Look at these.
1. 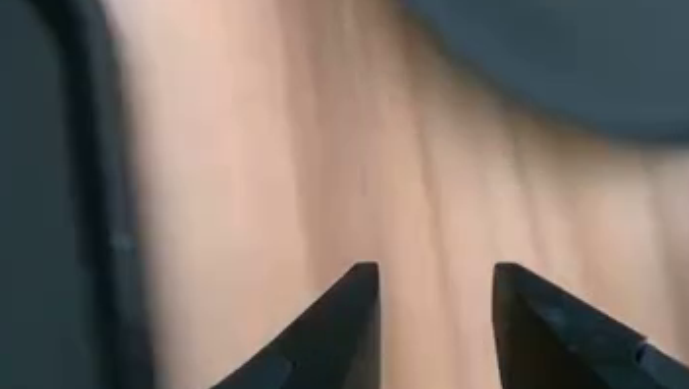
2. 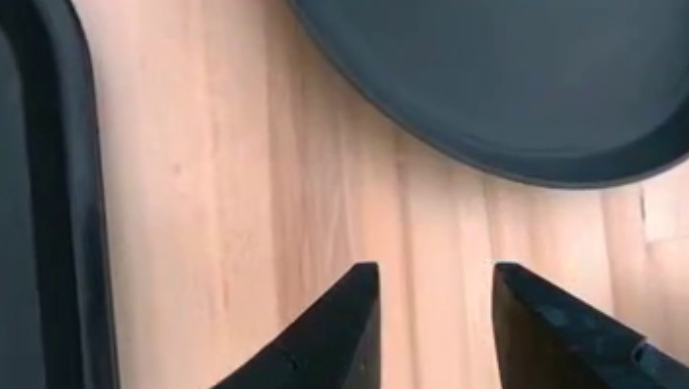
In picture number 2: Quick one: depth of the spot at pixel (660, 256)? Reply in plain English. Along the camera's viewing axis, the spot at pixel (660, 256) is 11.2 in out.
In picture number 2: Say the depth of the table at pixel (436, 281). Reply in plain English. The table at pixel (436, 281) appears at a camera distance of 9.9 in.
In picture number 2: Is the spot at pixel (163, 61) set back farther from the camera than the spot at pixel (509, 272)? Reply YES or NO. YES
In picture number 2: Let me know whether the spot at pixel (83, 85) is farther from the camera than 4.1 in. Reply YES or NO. YES
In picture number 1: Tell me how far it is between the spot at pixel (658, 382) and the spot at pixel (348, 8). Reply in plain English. The vector from the spot at pixel (658, 382) to the spot at pixel (348, 8) has a length of 8.4 in.
